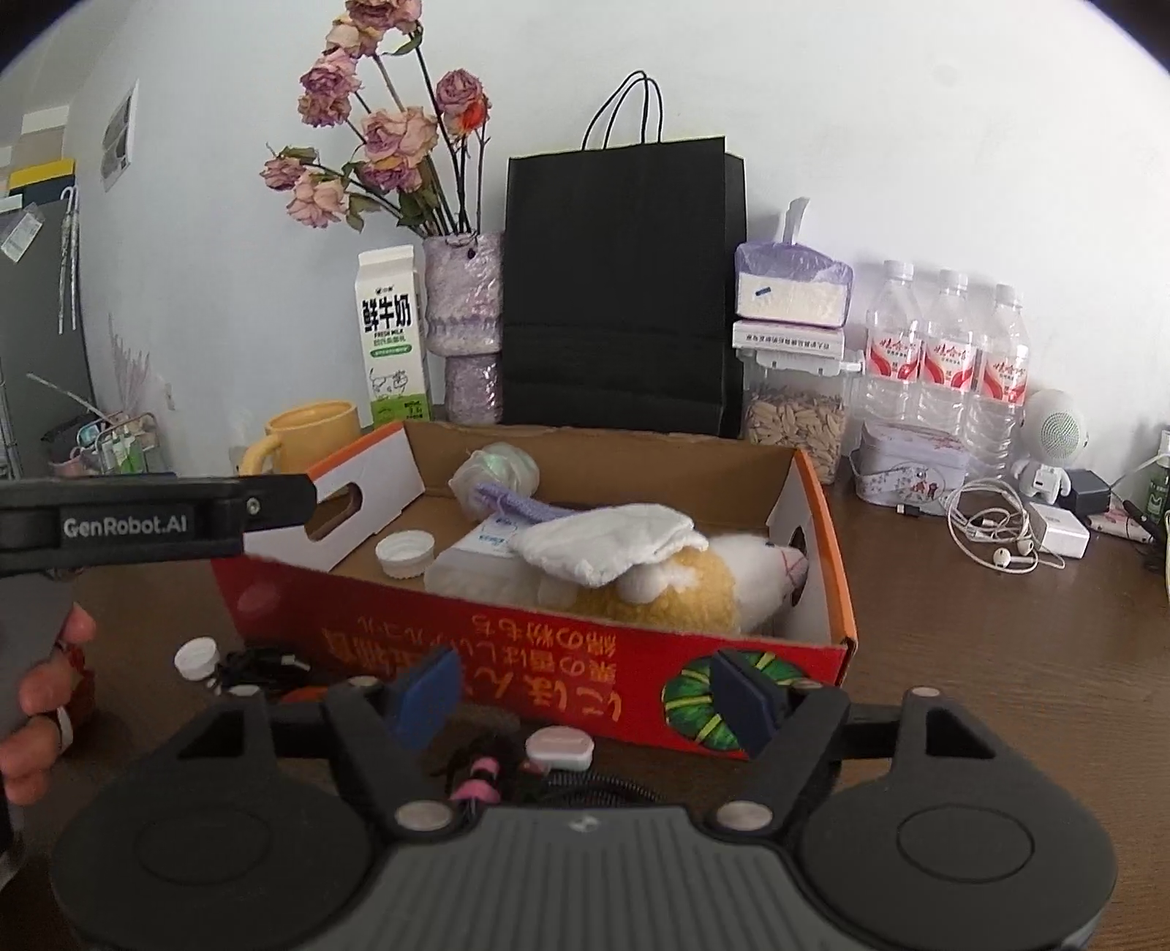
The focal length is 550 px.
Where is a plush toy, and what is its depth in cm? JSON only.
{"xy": [729, 589], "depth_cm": 22.4}
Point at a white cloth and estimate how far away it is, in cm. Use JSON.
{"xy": [586, 549], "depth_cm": 21.3}
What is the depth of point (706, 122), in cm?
47.1
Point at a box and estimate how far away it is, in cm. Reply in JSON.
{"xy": [615, 682], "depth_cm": 20.8}
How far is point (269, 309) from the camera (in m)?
0.913
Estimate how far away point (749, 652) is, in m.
0.184
